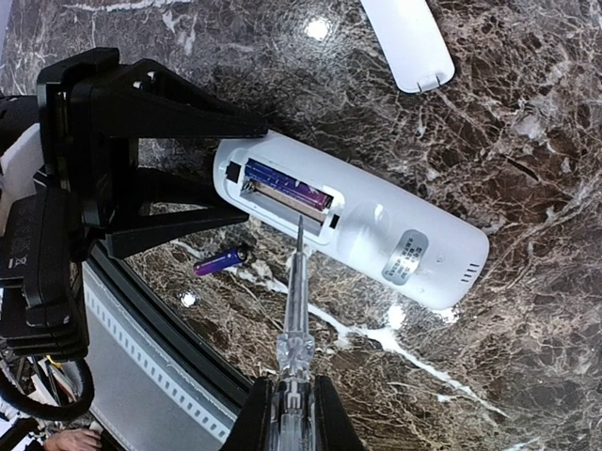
the point at (310, 124)/the point at (466, 230) farther from lens - The point at (310, 124)
the point at (466, 230) to the point at (108, 157) straight line - 162 millimetres
the point at (108, 157) z-depth - 130 millimetres
